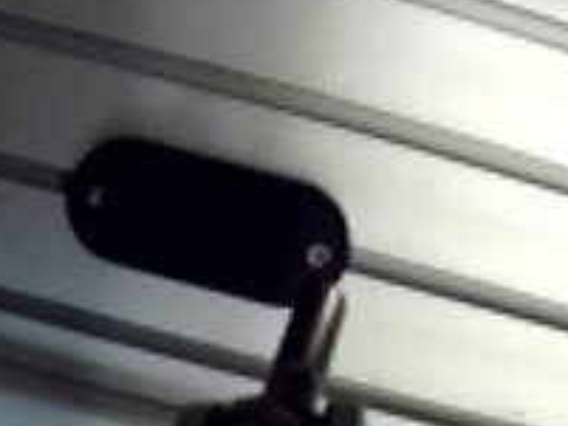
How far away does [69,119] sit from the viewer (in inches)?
15.34

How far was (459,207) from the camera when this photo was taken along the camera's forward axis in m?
0.389

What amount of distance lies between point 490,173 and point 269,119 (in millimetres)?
81

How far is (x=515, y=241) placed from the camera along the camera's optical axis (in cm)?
39.0

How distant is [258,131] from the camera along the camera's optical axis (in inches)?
15.25

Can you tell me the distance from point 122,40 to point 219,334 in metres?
0.113

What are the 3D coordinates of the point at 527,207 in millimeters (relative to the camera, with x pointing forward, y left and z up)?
(388, -88, 2)

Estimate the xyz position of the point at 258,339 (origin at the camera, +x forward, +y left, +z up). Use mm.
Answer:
(401, 9, -47)

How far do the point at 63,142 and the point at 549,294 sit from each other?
0.188 metres

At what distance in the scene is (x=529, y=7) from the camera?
0.373 metres

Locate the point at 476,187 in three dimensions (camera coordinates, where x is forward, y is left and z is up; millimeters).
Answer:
(387, -69, 9)

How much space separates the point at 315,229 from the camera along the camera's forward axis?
383 millimetres

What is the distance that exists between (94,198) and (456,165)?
13.0 centimetres

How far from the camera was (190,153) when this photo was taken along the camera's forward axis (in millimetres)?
384

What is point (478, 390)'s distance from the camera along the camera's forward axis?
1.320 ft

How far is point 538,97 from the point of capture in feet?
1.244
